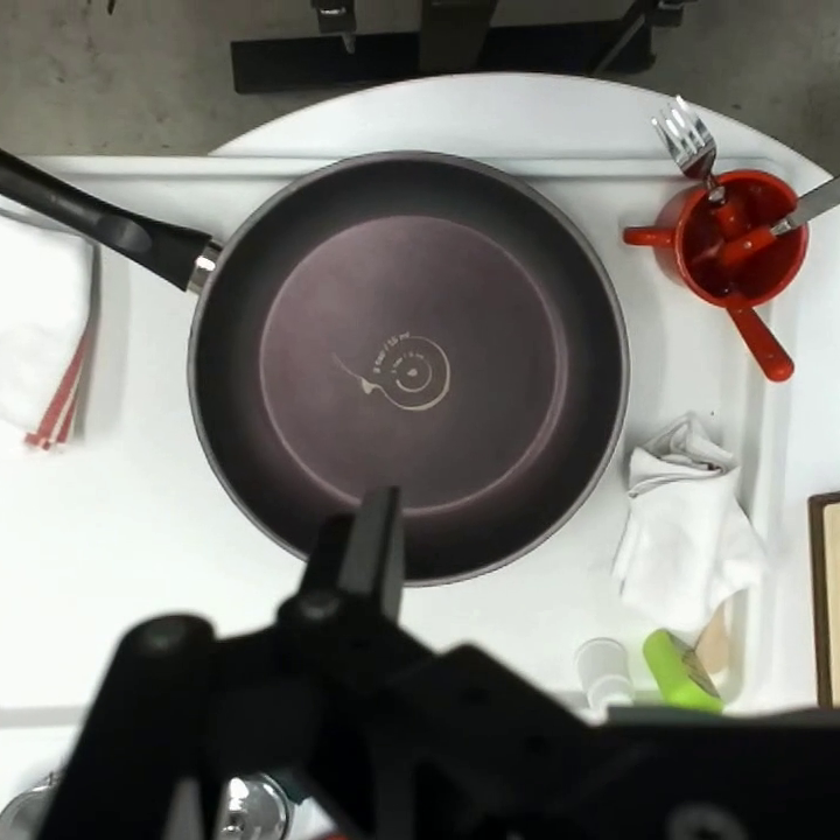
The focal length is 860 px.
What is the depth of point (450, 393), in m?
0.660
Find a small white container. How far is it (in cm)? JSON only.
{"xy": [603, 671], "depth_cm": 68.0}
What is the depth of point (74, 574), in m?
0.680
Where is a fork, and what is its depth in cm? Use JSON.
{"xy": [687, 138], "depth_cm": 52.3}
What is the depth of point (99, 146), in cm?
133.0
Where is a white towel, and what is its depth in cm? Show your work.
Position in the image: (685, 543)
Edges: (630, 472), (734, 593)
Apparent size = sqrt((734 - 630)^2 + (593 - 472)^2) = 160 px
Actual size: about 12.8 cm
Depth = focal length * actual size / apparent size = 860 * 12.8 / 160 = 68.8 cm
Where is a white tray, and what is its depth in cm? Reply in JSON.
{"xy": [119, 537], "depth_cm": 67.6}
